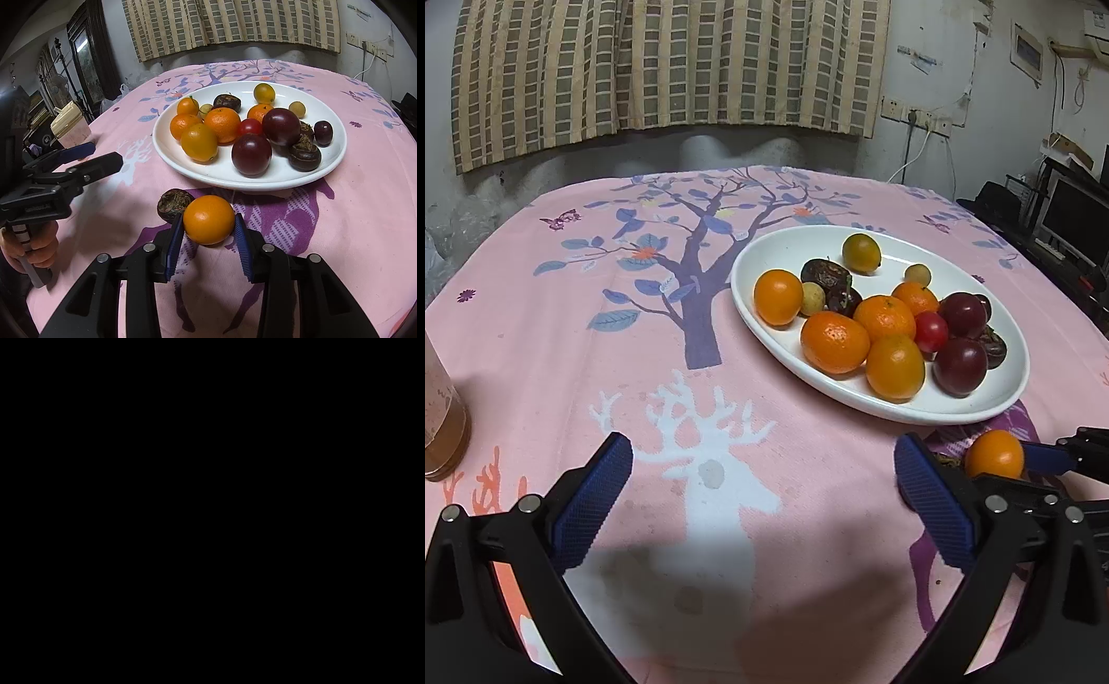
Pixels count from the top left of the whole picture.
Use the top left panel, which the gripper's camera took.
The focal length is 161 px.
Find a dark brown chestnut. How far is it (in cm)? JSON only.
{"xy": [172, 204], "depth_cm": 13.6}
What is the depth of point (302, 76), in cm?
35.0
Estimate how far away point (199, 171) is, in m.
0.164
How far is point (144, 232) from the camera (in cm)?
14.1
